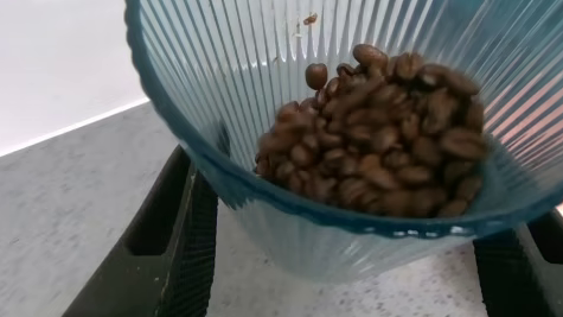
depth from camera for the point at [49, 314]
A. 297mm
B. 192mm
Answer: A. 297mm
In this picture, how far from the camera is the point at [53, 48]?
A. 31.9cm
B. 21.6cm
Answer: A. 31.9cm
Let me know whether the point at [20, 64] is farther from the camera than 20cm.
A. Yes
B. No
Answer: A. Yes
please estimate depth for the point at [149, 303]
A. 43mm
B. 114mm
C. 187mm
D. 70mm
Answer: D. 70mm
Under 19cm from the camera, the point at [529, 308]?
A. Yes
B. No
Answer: A. Yes
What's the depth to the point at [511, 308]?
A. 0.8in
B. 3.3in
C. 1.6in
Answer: B. 3.3in
